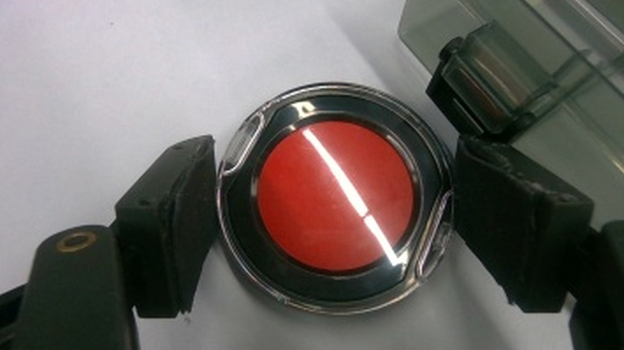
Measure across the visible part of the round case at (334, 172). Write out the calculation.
Real span ≈ 5.9 cm
Opposite edges: (334, 83), (334, 312)
Apparent span = 312 - 83 = 229 px
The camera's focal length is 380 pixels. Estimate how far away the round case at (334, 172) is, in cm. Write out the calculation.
Distance from the camera = focal length · real span / apparent span = 380 · 5.9 / 229 = 9.8 cm
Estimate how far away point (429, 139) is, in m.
0.100
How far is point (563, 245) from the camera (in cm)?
6.3
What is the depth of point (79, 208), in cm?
10.2
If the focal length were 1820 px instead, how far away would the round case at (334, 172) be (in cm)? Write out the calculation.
Distance from the camera = focal length · real span / apparent span = 1820 · 5.9 / 229 = 46.9 cm
